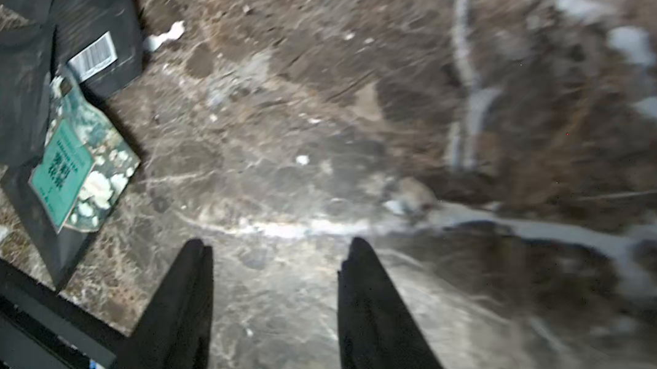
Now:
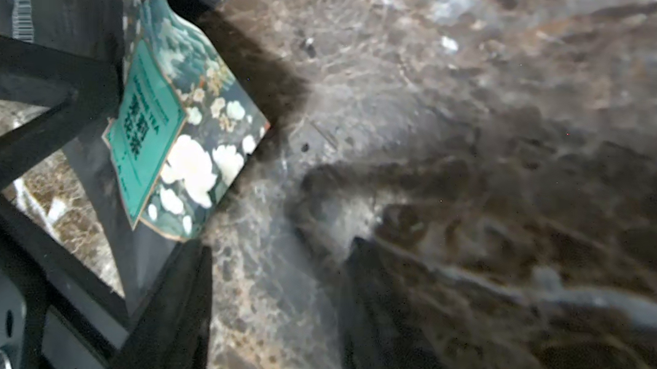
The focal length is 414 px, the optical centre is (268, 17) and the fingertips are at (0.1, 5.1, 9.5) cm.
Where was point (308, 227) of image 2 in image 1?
[152, 217]
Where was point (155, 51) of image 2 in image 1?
[74, 125]
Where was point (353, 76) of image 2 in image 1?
[175, 134]
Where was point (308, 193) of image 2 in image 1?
[153, 198]
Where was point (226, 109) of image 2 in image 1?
[117, 155]
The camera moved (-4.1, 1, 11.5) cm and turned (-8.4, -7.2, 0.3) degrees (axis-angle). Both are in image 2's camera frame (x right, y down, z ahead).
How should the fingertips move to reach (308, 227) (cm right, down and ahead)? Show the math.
Match in image 1: (152, 217)
Lens distortion: small
Without the rotation = (152, 217) rotated by (8.4, 7.2, -0.3) degrees = (212, 143)
Parallax in x = 212 - 308 = -96 px
Pixels from centre = 212 - 268 = -56 px
Depth = (focal length * move right - pixels from centre * move ahead) / parallax = (414 * (-4.1) - (-56) * 11.5) / (-96) = (-1697.4 - (-644)) / (-96) = -1053.4 / (-96) = 11.0 cm
Right of the camera ≈ 1.1 cm
Down from the camera ≈ 5.2 cm
From the fingertips = (right, down, depth) - fingertips = (1.1, 5.2, 11.0) - (0.1, 5.1, 9.5) = (1.0, 0.1, 1.5) cm
Between the fingers? maybe
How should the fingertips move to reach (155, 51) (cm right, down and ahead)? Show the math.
Match in image 1: (74, 125)
Lens distortion: small
Without the rotation = (74, 125) rotated by (8.4, 7.2, -0.3) degrees = (139, 59)
Parallax in x = 139 - 155 = -16 px
Pixels from centre = 139 - 268 = -129 px
Depth = (focal length * move right - pixels from centre * move ahead) / parallax = (414 * (-4.1) - (-129) * 11.5) / (-16) = (-1697.4 - (-1483.5)) / (-16) = -213.9 / (-16) = 13.4 cm
Right of the camera = (x - centre x) * depth / focal length = (155 - 268) * 13.4 / 414 = -3.7 cm
Down from the camera = (y - centre y) * depth / focal length = (51 - 17) * 13.4 / 414 = 1.1 cm
From the fingertips = (right, down, depth) - fingertips = (-3.7, 1.1, 13.4) - (0.1, 5.1, 9.5) = (-3.8, -4.0, 3.9) cm
Between the fingers? no
